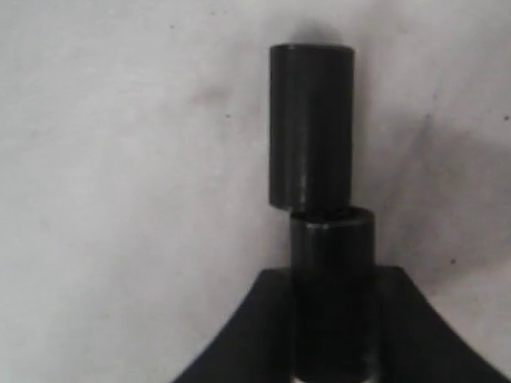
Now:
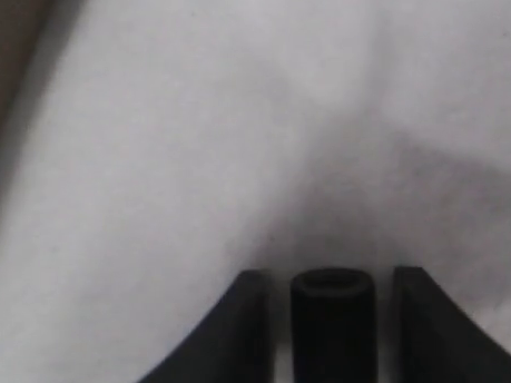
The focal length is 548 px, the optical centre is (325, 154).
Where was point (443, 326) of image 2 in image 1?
on the gripper
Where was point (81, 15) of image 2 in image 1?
out of view
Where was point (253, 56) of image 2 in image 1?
out of view
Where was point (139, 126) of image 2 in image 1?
out of view
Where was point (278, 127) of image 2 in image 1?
out of view
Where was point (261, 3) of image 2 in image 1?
out of view
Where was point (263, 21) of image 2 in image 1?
out of view
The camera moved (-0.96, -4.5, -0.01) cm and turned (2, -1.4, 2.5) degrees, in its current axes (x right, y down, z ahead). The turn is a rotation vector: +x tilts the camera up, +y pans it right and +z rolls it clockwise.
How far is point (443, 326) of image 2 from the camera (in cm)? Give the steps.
Match in image 1: it moves with the camera, so can't triangulate
Depth ~ 8.8 cm
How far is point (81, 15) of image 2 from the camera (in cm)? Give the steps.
Match in image 1: out of view, so can't triangulate
Depth ~ 12.0 cm
